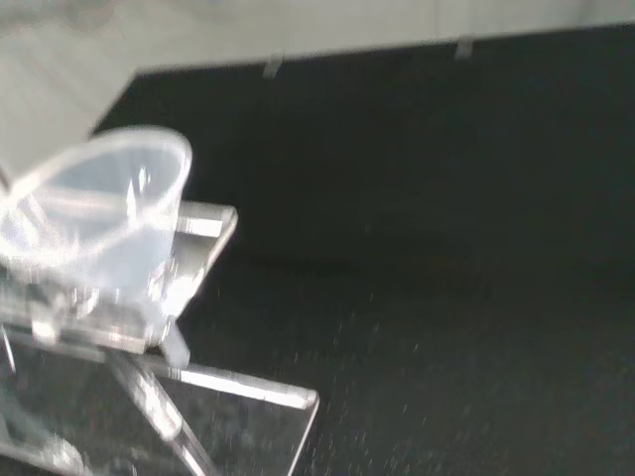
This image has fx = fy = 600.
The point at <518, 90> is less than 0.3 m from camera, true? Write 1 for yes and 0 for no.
0
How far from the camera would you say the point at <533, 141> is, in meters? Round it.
I'd say 0.56 m.
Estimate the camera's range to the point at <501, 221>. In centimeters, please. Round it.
About 50 cm.
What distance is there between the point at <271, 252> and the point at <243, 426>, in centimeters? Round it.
Roughly 17 cm.
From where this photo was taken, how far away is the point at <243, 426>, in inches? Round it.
Close to 16 in.
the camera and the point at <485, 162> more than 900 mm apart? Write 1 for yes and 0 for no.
0
